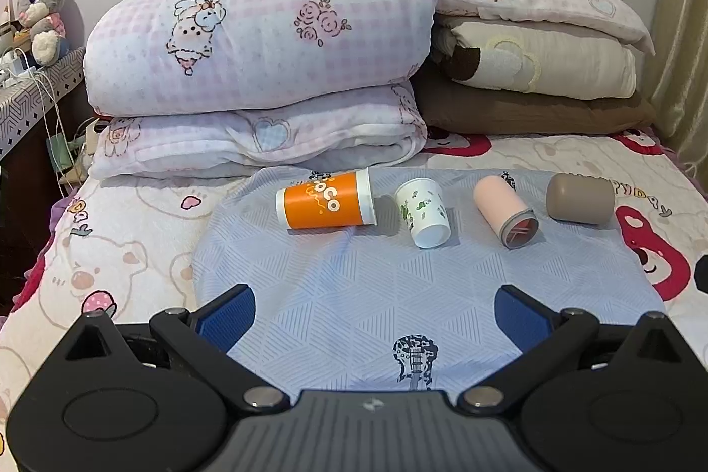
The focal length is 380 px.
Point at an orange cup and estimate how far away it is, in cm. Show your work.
Pixel: (325, 205)
Edge pixels: (276, 207), (372, 196)
Span in pixels = √((372 - 276)² + (207 - 196)²) = 97 px
Real span ≈ 13.6 cm
Depth = focal length × real span / span in pixels = 380 × 13.6 / 97 = 53.3 cm
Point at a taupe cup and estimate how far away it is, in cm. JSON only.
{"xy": [580, 198], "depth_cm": 51.9}
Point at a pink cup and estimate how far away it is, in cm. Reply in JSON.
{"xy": [505, 210], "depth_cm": 50.2}
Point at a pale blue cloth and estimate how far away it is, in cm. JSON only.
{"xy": [367, 287], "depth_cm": 46.5}
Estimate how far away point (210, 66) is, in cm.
52.3
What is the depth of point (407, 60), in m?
0.591
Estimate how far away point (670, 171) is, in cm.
70.5
